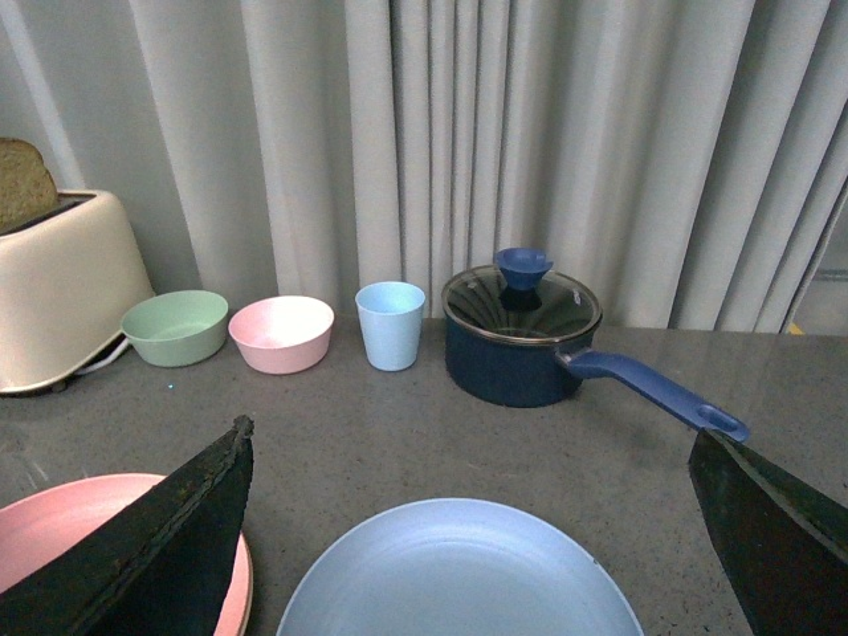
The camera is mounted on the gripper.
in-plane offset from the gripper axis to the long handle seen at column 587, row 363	5.3 inches right and 7.6 inches down
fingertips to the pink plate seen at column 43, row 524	11.3 inches left, 9.7 inches down and 7.1 inches forward
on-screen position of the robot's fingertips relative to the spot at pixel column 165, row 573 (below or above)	above
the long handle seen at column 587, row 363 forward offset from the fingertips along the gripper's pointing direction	12.2 inches
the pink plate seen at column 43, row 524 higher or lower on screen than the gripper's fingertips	lower
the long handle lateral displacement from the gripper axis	5.3 inches right
